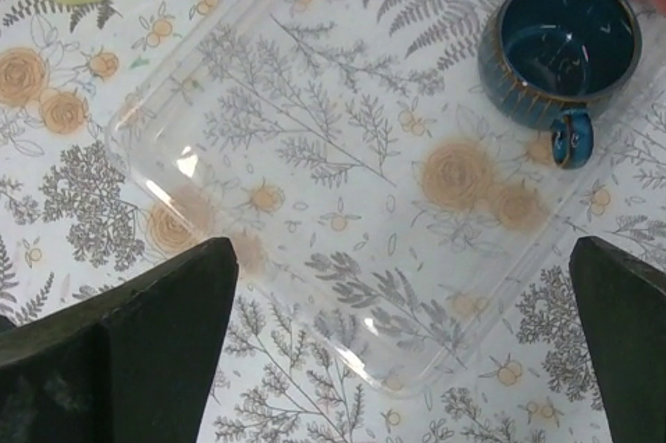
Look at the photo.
Scanning the photo from its left edge to its right, does the centre come after or before the dark blue mug? -> Before
Which direction, left or right, do you sweep the dark blue mug to get it closer to the gripper, as the camera sees it? -> Left
